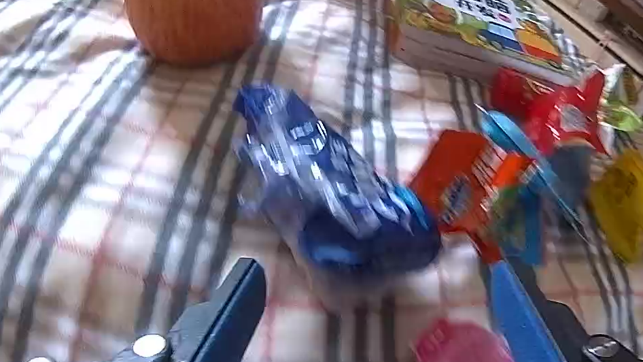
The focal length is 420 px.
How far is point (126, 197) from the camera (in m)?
0.17
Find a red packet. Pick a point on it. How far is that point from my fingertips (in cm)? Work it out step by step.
Where the fingertips would meet: at (374, 265), depth ≈ 13.1 cm
Red packet: at (464, 173), depth ≈ 20.6 cm
Ahead = object depth − fingertip depth = 20.6 − 13.1 = 7.5 cm
Right of the fingertips ≈ 4.5 cm
Down from the fingertips ≈ -2.6 cm
Straight-line distance = √(ahead² + right² + down²) = √(7.5² + 4.5² + (-2.6)²) = 9.1 cm
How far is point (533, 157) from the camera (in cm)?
19.6
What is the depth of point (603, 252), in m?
0.23
